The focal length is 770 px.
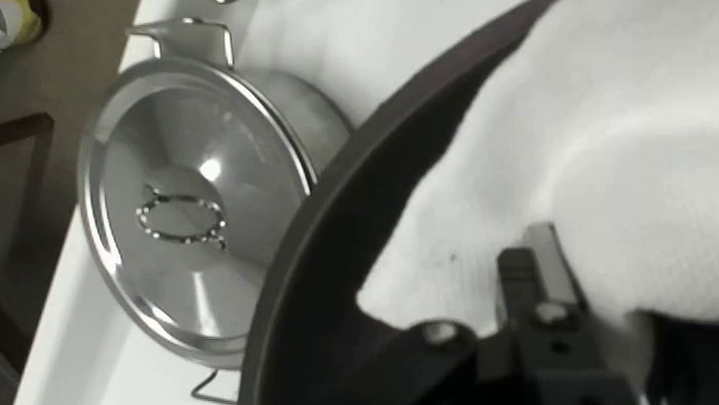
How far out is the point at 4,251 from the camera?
71.49 inches

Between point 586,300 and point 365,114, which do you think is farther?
point 365,114

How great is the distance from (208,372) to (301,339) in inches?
4.59

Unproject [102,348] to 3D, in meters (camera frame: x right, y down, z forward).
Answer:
(-0.111, 0.064, 0.351)

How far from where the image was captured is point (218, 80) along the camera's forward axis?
24.0cm

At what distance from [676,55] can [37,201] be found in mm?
1747

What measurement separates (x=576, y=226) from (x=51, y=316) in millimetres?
264

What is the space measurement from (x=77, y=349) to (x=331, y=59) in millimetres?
182

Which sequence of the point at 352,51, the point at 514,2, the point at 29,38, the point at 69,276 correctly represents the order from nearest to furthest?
the point at 514,2, the point at 352,51, the point at 69,276, the point at 29,38

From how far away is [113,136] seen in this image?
0.267 m

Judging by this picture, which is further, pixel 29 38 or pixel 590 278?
pixel 29 38

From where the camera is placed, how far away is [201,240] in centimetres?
25.8

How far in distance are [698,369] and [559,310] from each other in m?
0.023

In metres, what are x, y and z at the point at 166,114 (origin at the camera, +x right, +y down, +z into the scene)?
(-0.062, -0.028, 0.257)

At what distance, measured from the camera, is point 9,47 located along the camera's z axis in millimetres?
1567

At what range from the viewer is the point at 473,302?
163 mm

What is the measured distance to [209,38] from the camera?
26.9cm

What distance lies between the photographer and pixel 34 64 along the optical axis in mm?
1611

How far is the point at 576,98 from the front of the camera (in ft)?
0.468

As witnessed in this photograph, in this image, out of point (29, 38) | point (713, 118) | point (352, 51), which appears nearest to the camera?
point (713, 118)

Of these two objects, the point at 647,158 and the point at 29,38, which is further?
the point at 29,38

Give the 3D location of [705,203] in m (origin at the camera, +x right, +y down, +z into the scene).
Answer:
(0.056, 0.000, 0.119)

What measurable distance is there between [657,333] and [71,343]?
0.921 feet
